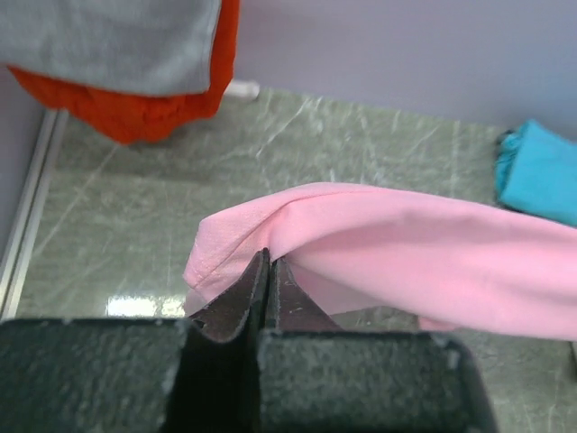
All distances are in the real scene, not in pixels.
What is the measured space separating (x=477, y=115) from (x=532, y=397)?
57.4cm

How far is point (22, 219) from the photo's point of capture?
0.511 m

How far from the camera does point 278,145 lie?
65.7 cm

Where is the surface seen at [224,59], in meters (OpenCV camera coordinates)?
(-0.075, -0.190, 0.421)

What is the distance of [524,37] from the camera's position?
0.606m

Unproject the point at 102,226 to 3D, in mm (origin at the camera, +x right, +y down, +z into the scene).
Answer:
(-280, 12, 531)

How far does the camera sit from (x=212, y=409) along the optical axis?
2.03 inches

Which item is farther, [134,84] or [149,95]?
[149,95]

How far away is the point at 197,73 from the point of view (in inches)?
14.56

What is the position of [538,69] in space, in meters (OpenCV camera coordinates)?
(0.486, -0.288, 0.674)

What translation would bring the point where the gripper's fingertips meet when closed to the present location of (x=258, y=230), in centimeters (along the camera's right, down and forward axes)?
(-0.7, -1.2, 0.8)

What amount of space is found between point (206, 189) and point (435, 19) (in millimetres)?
471

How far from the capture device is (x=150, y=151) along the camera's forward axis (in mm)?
591

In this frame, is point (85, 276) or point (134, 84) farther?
point (85, 276)

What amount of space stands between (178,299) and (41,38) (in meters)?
0.354

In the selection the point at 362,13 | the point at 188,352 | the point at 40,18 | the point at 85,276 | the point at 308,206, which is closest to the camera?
the point at 188,352

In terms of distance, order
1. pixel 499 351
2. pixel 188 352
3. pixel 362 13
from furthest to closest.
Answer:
1. pixel 499 351
2. pixel 362 13
3. pixel 188 352

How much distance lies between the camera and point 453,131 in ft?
2.572

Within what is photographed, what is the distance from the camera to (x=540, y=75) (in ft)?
2.251

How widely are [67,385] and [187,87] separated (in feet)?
1.310

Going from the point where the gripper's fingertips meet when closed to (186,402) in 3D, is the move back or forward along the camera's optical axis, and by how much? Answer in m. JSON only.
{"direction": "back", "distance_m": 0.110}

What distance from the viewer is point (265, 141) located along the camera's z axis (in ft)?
2.147

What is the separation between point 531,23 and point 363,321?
568 millimetres

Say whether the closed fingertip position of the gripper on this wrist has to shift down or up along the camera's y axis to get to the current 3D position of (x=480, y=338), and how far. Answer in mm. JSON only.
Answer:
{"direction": "down", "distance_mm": 194}

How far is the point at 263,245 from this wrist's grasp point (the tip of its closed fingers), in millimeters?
11

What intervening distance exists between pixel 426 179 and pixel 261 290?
0.688m
